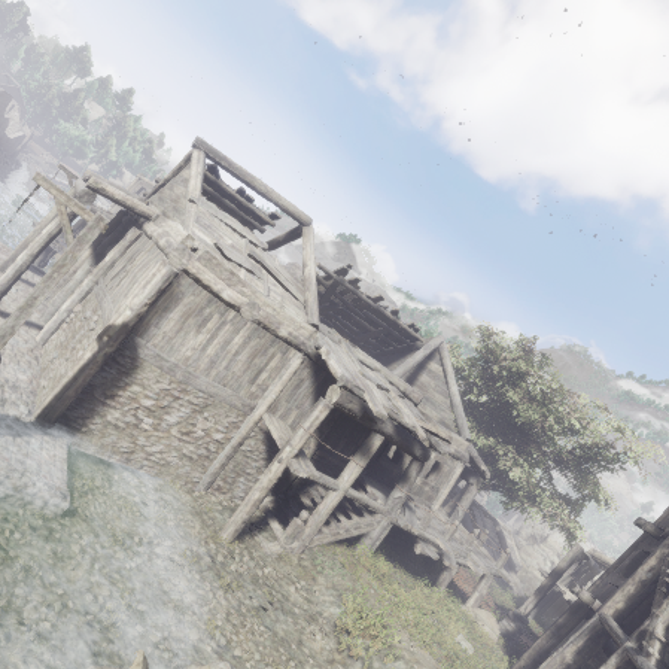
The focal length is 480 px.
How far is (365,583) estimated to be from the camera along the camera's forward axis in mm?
13782

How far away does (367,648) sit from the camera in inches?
455

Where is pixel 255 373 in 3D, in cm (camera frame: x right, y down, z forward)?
(-241, 112, 1404)

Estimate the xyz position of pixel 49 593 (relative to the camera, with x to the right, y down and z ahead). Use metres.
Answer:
(-4.81, 4.36, 7.73)

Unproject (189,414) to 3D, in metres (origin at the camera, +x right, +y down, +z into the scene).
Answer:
(-4.17, 2.27, 13.32)

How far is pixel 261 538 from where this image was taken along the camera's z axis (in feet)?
45.7

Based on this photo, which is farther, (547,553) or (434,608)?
(547,553)

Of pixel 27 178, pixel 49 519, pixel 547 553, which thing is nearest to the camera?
pixel 49 519

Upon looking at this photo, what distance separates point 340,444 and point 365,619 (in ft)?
18.7

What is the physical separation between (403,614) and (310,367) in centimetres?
696

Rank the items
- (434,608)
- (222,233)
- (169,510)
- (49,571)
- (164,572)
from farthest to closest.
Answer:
1. (434,608)
2. (222,233)
3. (169,510)
4. (164,572)
5. (49,571)

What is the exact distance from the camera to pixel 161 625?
871 centimetres

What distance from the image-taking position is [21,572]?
7687 millimetres

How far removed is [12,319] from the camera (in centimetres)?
868

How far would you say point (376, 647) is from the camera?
1154cm

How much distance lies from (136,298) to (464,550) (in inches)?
570

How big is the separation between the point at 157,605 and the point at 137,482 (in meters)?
4.37

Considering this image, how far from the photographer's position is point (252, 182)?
53.7 ft

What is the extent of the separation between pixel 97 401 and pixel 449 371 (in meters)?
15.2

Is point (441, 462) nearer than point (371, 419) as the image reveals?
No

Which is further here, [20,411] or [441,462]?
[441,462]

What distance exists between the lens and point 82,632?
24.6 ft

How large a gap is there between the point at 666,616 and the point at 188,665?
33.4 ft
